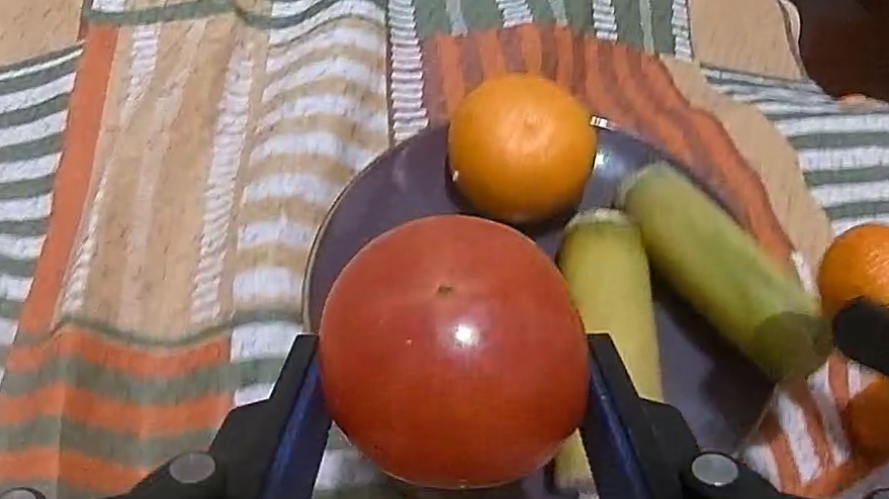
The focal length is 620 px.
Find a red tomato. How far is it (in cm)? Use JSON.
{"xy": [452, 335], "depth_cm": 9.2}
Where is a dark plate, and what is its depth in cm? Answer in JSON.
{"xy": [721, 395], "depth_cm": 21.6}
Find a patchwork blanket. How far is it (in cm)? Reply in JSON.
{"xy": [48, 267], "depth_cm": 23.3}
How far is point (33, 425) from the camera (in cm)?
17.6
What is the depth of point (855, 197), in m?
0.307
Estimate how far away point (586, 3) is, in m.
0.376
